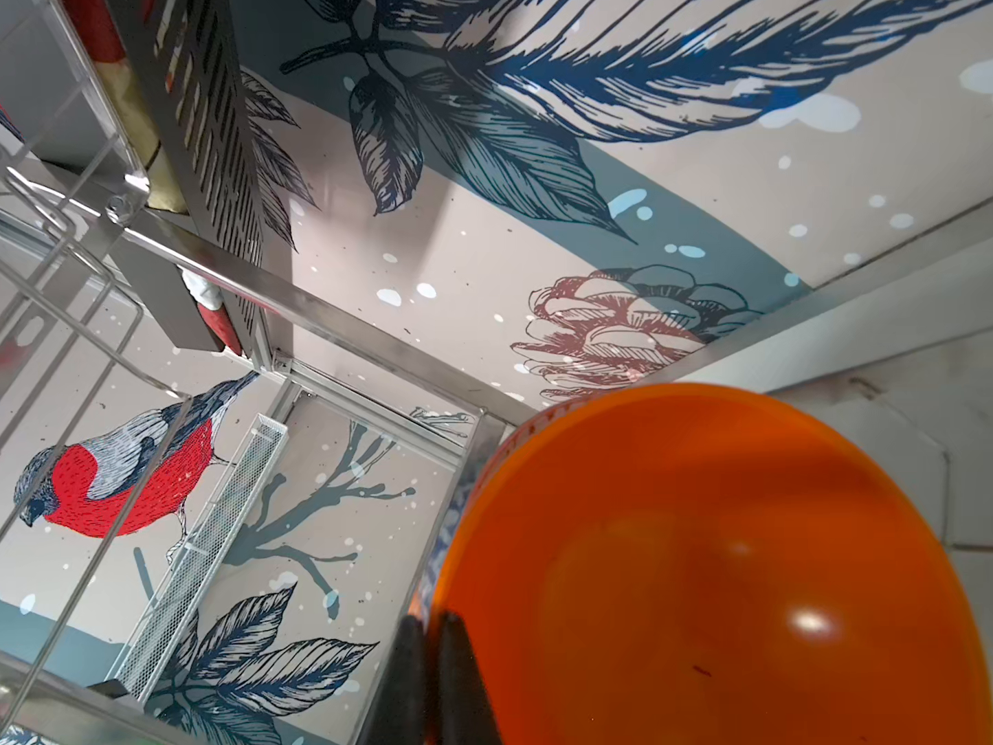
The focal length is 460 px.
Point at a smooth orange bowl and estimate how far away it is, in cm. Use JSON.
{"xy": [738, 683], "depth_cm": 12.3}
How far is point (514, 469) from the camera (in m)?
0.10
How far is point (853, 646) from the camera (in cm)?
11.1
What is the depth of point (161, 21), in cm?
17.6
